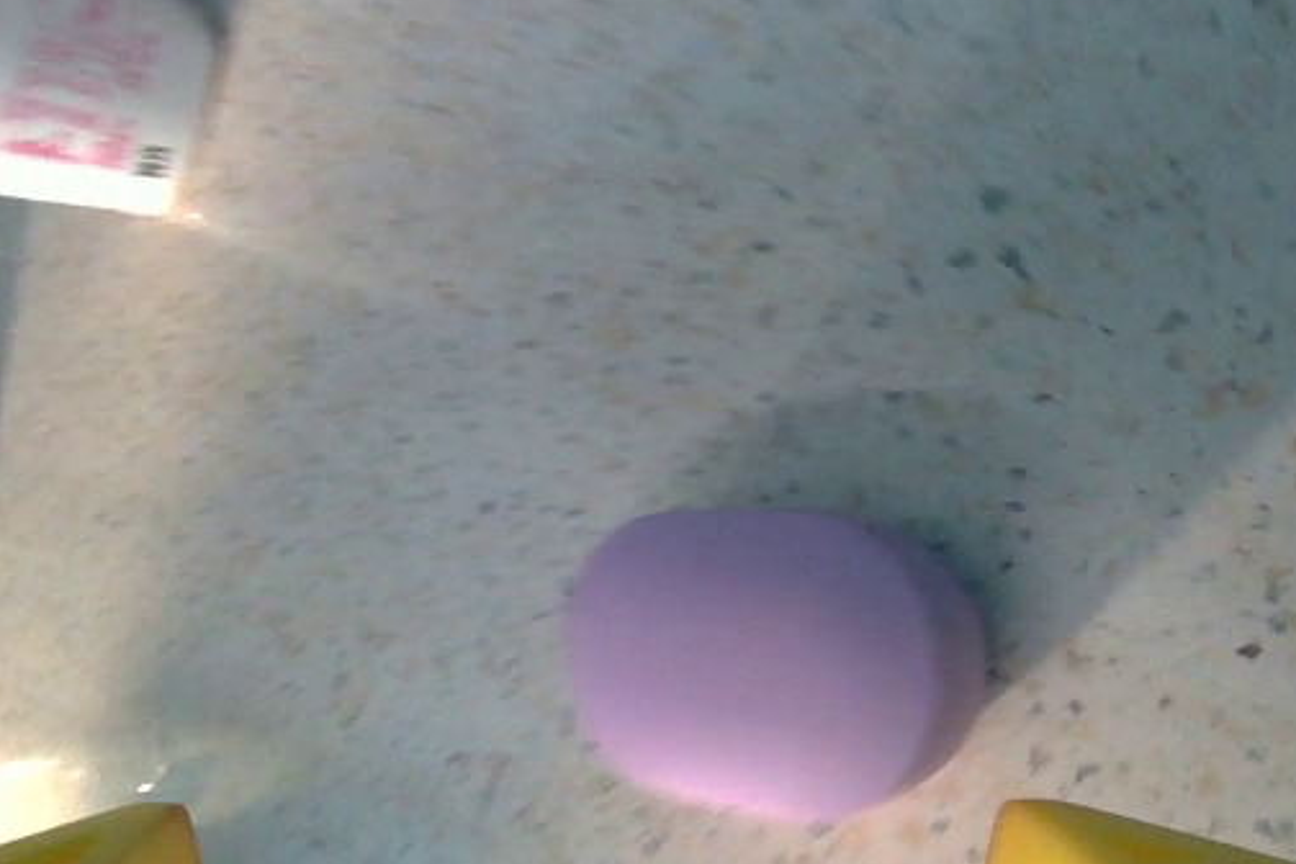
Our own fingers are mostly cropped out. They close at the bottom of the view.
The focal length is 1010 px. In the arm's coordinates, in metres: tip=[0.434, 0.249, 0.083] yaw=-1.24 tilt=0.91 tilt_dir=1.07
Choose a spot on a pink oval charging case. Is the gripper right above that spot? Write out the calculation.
Pink oval charging case: pixel (775, 659)
Where the gripper would land: (821, 802)
Gap right in the image ≈ -0.005 m
Gap up in the image ≈ 0.017 m
Image right, in the arm's axes = (cos(yaw), sin(yaw)) = (cos(-1.24), sin(-1.24)) = (0.325, -0.946)
Image up, in the arm's axes = (-sin(yaw), cos(yaw)) = (0.946, 0.325)
Move = gap right × image right + gap up × image up = -0.005 × (0.325, -0.946) + 0.017 × (0.946, 0.325) = (0.014, 0.010) m
New position = tip + move = (0.434, 0.249) + (0.014, 0.010) = (0.448, 0.259) m
Distance to move = √(0.014² + 0.010²) = 0.017 m
Lined up (within 0.02 m)? 0.017 < 0.02, so yes
